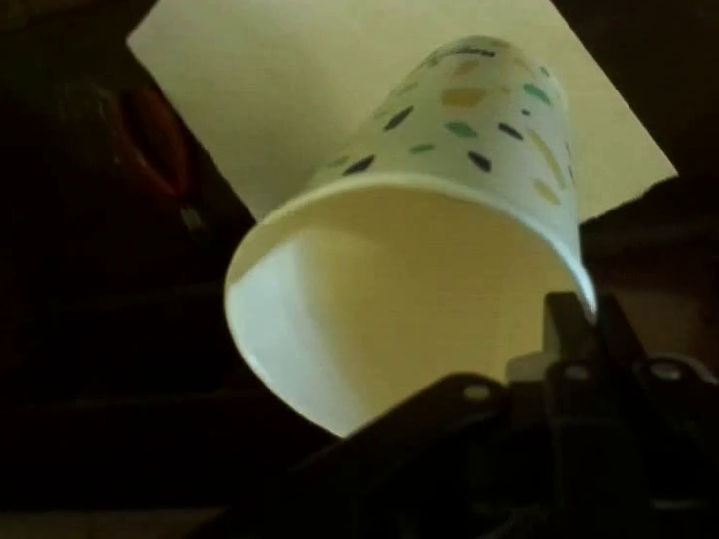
closer one? pixel (701, 295) / pixel (143, 139) Pixel (701, 295).
How far does the camera sit from pixel (593, 90), in cm? 44.2 centimetres.
What's the length of the vector from pixel (165, 34) to pixel (620, 121), in cm? 31.8 centimetres.
How far does the camera sit from pixel (207, 110), in cm? 54.0 centimetres.
